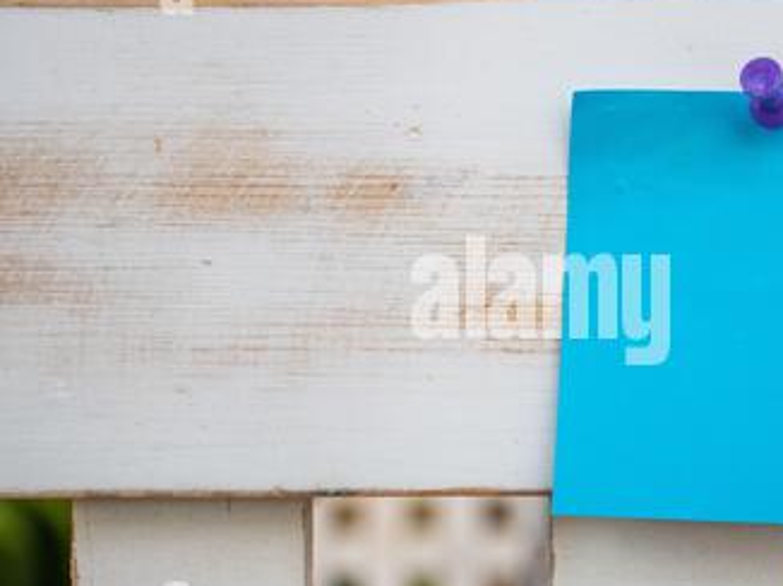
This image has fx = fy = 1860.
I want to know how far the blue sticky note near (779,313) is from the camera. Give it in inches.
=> 12.9 in.
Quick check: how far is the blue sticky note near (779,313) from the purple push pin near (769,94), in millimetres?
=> 38 mm.
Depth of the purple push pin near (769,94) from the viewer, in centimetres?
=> 32.7 cm.
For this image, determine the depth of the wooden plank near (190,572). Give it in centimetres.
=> 35.1 cm.
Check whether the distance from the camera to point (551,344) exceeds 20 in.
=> Nope.
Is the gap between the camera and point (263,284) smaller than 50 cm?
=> Yep.
